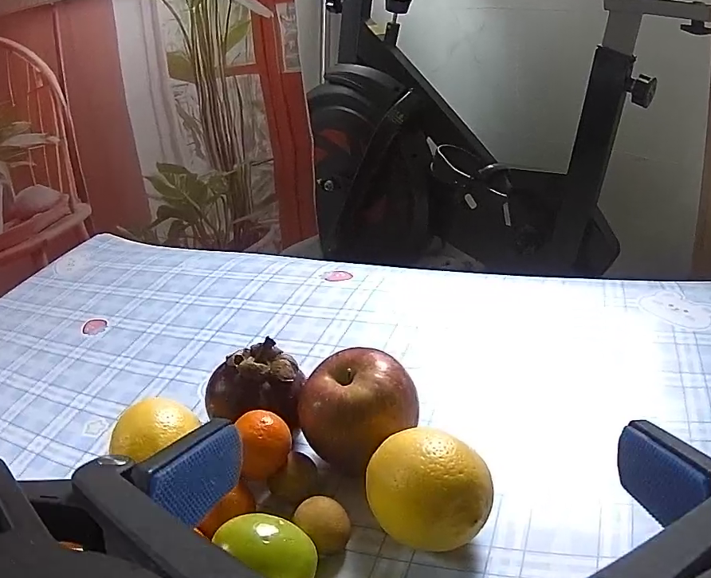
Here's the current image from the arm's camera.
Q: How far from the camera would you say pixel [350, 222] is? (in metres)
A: Somewhere near 1.352 metres.
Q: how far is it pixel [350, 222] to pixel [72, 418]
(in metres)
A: Roughly 1.023 metres.
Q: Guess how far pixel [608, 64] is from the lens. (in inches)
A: About 33.5 inches from the camera.
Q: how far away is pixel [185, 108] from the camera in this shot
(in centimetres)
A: Close to 103.9 centimetres.
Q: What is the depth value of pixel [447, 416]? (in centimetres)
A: About 35.7 centimetres.
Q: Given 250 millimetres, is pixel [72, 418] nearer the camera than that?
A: no
